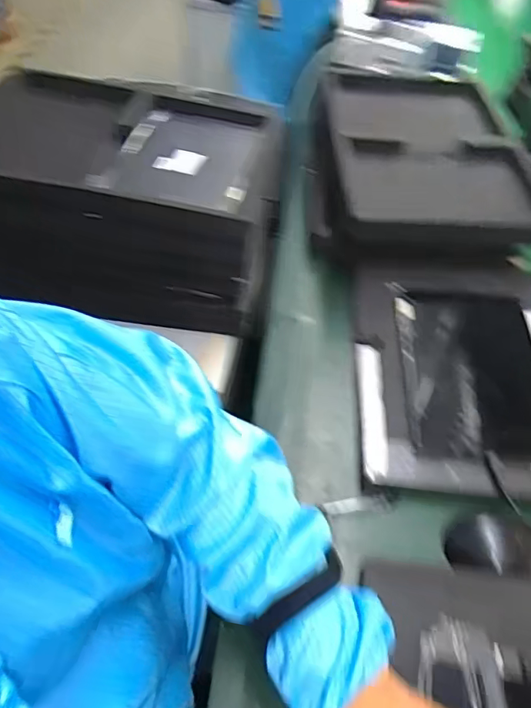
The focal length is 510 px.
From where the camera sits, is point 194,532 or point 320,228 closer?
point 194,532

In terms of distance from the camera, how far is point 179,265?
694mm

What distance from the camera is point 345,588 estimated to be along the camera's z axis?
378 millimetres

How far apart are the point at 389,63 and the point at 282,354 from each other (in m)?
0.690

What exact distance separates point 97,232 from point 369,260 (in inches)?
14.48

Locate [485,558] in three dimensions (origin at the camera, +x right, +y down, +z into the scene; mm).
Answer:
(212, 198, 478)

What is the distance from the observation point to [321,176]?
85.8 cm

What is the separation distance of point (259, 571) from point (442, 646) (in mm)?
194

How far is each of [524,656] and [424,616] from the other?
87 mm

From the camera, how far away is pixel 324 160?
0.850m

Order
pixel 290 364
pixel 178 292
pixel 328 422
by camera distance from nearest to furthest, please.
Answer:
pixel 328 422, pixel 290 364, pixel 178 292

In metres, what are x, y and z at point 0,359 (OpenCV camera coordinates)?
(-0.128, 0.003, 0.250)

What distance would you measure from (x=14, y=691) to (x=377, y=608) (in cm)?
24.7

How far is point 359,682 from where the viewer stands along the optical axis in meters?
0.328

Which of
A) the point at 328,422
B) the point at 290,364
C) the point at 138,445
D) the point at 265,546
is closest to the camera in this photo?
the point at 138,445

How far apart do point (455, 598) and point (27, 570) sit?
371mm

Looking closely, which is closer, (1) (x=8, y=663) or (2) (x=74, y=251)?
(1) (x=8, y=663)

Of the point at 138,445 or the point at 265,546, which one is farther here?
the point at 265,546

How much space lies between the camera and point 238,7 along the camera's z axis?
160.7 cm

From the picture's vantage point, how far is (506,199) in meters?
0.746

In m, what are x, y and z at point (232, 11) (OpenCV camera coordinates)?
(-0.104, -1.069, 1.667)

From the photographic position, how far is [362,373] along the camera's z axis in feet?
2.025

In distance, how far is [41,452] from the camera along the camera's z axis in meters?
0.265
